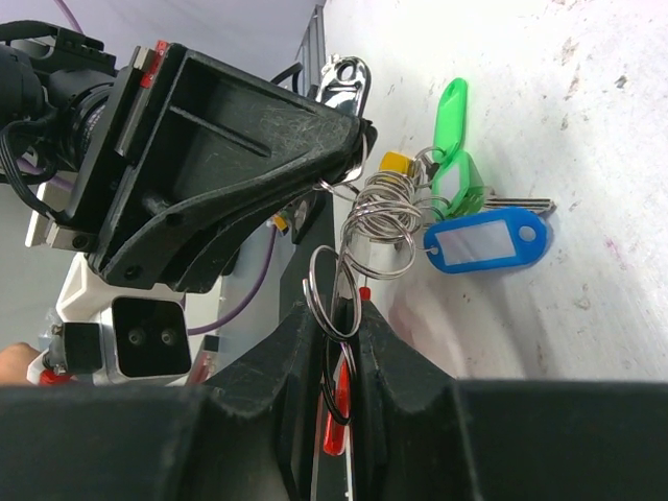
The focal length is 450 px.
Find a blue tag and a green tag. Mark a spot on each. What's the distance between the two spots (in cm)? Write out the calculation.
Blue tag: at (494, 239), depth ≈ 16.4 cm
Green tag: at (454, 98), depth ≈ 23.2 cm
Difference in the image plane ≈ 7.4 cm
Depth difference = 23.2 - 16.4 = 6.8 cm
Straight-line distance = sqrt(difference in the image plane^2 + depth difference^2) = sqrt(7.4^2 + 6.8^2) = 10.0 cm
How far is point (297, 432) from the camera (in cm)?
7.7
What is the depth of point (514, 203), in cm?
17.1
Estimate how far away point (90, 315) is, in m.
0.21
